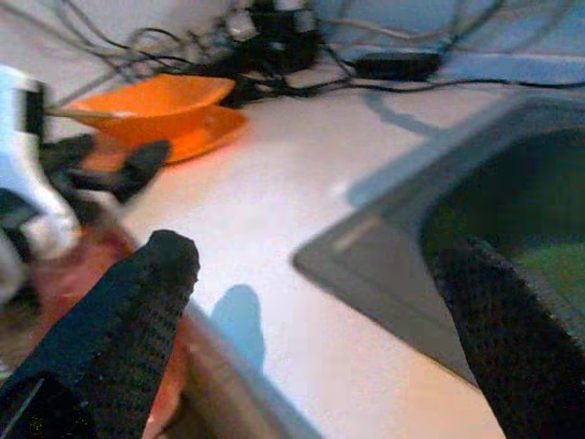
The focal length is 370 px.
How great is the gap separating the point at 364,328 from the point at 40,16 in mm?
712

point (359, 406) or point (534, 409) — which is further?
point (359, 406)

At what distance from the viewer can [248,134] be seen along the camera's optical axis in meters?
0.46

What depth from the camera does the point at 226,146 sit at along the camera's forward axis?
17.31 inches

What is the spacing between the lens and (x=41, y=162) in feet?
0.74

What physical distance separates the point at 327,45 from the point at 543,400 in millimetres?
726

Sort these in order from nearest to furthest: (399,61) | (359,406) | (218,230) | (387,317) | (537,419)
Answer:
(537,419) → (359,406) → (387,317) → (218,230) → (399,61)

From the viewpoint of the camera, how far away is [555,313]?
0.06 m

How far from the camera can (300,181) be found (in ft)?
1.13

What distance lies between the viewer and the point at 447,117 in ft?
1.42

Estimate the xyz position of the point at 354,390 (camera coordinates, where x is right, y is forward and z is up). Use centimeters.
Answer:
(2.9, 17.3, -8.3)

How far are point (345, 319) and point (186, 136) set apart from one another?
322mm

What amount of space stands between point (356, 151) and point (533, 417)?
33.6cm

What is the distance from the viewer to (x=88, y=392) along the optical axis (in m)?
0.05

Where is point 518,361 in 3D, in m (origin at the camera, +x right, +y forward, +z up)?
(0.044, 0.070, -0.028)

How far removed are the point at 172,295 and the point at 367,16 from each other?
2.179 feet

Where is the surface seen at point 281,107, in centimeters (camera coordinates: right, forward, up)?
(-1.7, 54.1, 15.9)

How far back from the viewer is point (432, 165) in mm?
341

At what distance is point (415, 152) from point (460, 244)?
0.982ft

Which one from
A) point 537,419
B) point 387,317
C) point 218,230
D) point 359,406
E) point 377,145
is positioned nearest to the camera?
point 537,419

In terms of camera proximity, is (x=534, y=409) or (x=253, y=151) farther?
(x=253, y=151)

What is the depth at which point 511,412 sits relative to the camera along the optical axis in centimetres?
7.2

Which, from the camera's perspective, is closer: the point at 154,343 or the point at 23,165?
the point at 154,343
